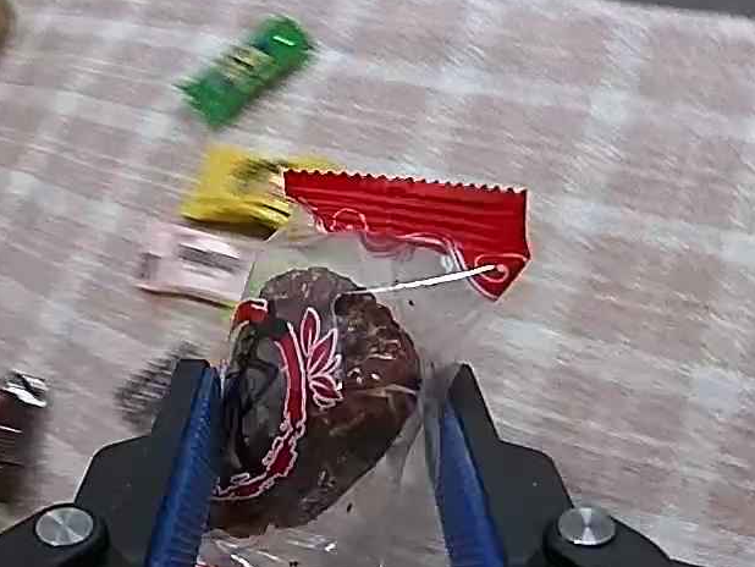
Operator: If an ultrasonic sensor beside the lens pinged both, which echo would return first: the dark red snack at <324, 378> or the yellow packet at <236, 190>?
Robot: The dark red snack.
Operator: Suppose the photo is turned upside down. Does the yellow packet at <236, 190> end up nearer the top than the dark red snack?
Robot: No.
